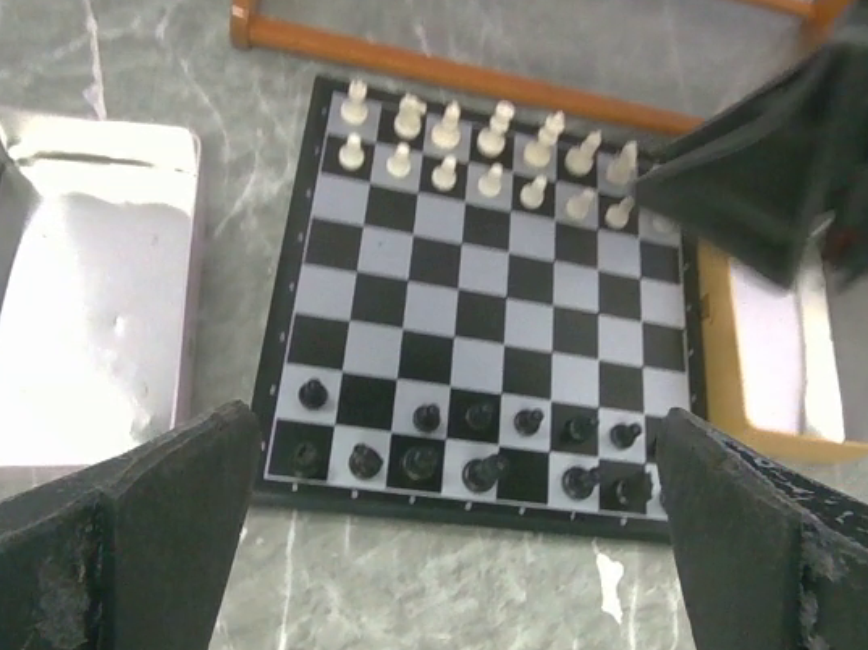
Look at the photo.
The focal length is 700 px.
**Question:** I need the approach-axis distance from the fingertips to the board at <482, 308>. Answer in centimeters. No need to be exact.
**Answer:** 21 centimeters

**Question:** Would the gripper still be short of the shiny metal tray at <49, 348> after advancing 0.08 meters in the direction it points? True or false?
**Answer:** true

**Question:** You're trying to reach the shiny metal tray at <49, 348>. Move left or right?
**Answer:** left

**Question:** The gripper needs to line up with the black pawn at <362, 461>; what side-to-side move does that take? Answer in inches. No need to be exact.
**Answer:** 2 inches left

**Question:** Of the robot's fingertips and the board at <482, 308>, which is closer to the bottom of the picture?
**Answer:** the robot's fingertips

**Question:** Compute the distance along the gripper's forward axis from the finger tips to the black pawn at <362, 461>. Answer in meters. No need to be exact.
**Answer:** 0.10 meters

